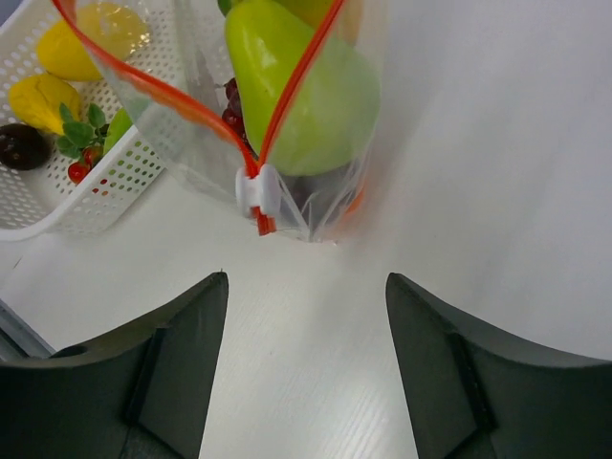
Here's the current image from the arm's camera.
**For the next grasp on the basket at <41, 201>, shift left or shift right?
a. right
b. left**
b

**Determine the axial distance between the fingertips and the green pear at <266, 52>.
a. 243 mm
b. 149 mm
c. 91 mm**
c

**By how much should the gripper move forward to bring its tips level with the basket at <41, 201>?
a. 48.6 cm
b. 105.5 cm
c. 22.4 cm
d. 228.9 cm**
c

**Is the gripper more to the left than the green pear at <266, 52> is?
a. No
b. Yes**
a

